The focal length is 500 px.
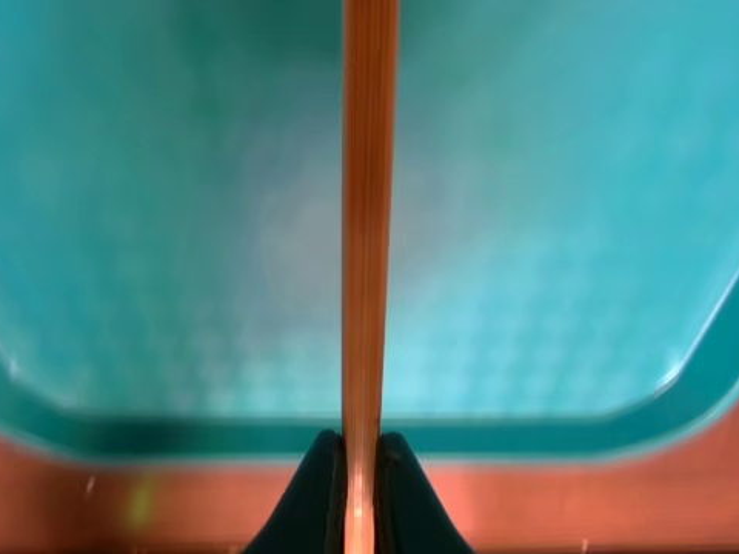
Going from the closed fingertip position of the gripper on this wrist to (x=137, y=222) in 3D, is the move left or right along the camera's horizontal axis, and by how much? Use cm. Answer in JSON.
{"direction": "left", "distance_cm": 7.2}

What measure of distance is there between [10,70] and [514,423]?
21.9 cm

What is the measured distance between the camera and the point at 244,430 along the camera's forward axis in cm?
21.7

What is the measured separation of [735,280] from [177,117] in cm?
19.1

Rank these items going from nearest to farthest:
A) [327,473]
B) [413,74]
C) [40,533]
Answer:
[327,473] < [413,74] < [40,533]

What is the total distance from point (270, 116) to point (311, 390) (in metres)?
0.12

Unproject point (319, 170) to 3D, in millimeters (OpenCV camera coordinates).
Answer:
(-15, -32, 148)

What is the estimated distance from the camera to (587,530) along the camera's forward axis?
294 mm

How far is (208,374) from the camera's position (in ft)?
0.67

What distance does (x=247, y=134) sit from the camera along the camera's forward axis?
0.14m

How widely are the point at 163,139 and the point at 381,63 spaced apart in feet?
0.32

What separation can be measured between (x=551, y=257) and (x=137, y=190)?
13.5 centimetres

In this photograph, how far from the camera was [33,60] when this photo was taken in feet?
0.42

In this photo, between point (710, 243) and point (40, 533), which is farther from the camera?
point (40, 533)

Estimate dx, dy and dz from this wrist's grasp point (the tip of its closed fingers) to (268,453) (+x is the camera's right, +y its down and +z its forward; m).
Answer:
(-0.040, 0.041, 0.117)

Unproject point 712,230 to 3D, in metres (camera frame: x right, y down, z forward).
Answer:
(0.111, -0.015, 0.163)

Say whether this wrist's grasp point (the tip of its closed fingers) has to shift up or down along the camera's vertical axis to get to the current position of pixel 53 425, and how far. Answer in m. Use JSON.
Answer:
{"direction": "down", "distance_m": 0.030}

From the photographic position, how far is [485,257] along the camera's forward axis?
16.9cm

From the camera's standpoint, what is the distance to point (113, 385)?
20.8 cm

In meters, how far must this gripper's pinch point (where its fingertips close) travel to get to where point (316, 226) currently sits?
0.08

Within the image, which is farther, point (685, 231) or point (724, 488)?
point (724, 488)

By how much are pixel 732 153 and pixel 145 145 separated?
0.17 m

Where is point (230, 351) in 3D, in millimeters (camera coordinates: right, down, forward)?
(-55, 29, 196)

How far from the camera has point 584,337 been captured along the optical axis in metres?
0.19

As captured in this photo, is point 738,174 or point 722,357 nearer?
point 738,174

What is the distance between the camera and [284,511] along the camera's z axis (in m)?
0.06

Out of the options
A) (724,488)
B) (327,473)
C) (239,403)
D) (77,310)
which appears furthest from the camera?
(724,488)
